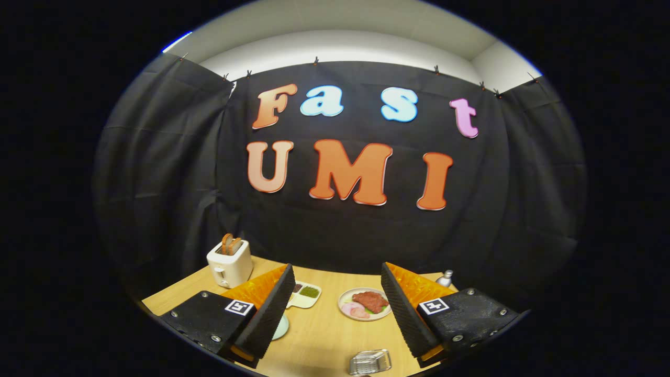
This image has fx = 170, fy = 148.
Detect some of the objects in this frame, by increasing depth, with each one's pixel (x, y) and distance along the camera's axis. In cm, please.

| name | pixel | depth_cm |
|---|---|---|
| white toaster | [227, 271] | 44.4 |
| red meat | [372, 301] | 48.6 |
| white plate | [296, 299] | 48.8 |
| pink letter | [463, 112] | 62.8 |
| blue letter | [400, 106] | 69.6 |
| orange letter | [438, 164] | 69.9 |
| blue letter | [329, 105] | 75.8 |
| orange letter | [369, 168] | 76.1 |
| orange letter | [277, 98] | 80.8 |
| orange letter | [255, 150] | 86.1 |

